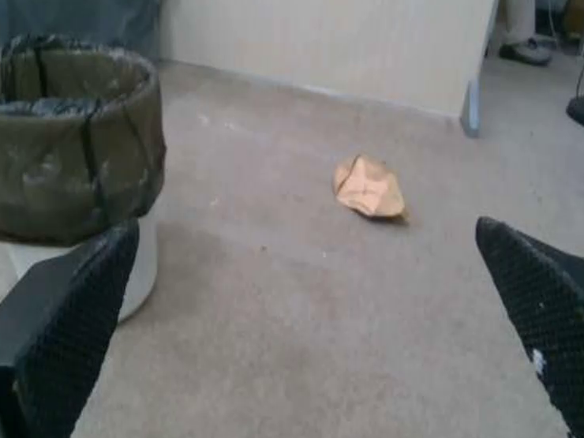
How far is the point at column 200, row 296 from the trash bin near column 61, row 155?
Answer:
They're about 25.9cm apart.
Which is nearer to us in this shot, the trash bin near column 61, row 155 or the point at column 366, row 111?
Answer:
The trash bin near column 61, row 155 is nearer the lens.
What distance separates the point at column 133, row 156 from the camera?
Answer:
Approximately 47.9cm.
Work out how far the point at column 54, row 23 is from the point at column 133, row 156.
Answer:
81.0cm
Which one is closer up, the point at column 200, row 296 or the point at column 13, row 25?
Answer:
The point at column 200, row 296 is nearer.
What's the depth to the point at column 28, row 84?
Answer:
The point at column 28, row 84 sits about 56.6cm away.
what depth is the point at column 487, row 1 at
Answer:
It's roughly 131.8cm from the lens.
